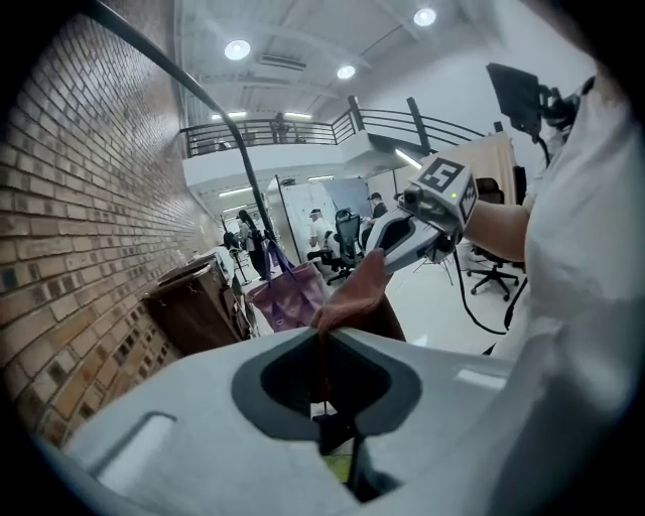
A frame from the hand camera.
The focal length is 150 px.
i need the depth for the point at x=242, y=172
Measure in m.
2.880 m.
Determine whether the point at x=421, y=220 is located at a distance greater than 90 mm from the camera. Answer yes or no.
Yes.
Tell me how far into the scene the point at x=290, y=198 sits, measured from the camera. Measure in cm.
292.7 cm.
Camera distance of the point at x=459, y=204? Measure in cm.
14.3 cm.
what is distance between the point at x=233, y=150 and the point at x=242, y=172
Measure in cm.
56.8 cm.
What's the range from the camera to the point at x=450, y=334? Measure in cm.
99.6 cm.
